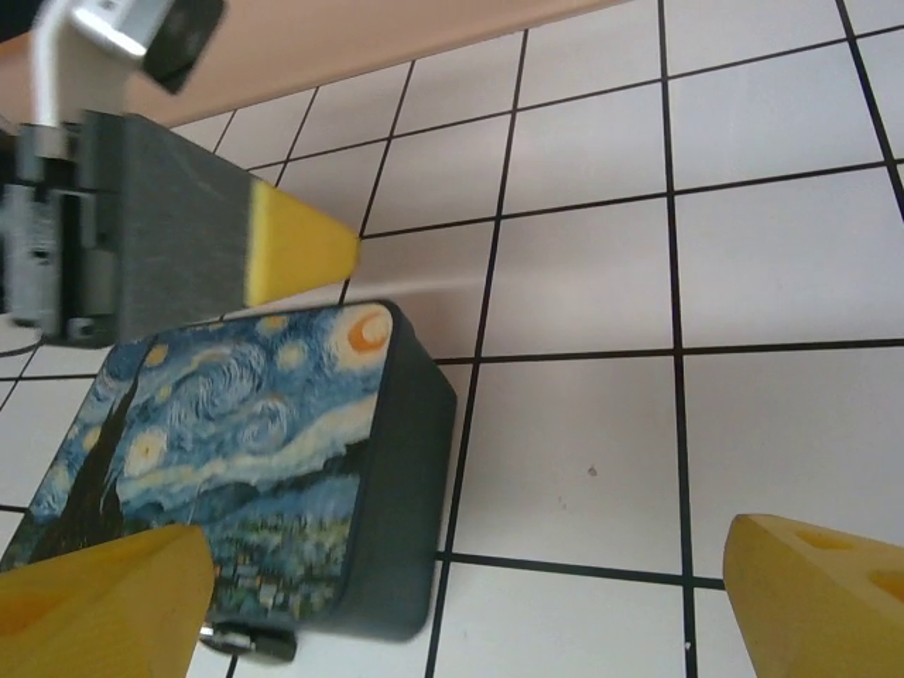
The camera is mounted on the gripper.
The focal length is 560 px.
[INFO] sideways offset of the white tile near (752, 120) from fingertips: right: 0.17 meters
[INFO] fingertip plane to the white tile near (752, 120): 0.27 meters
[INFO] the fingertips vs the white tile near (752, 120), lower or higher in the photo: lower
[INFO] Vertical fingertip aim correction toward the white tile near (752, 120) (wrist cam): up
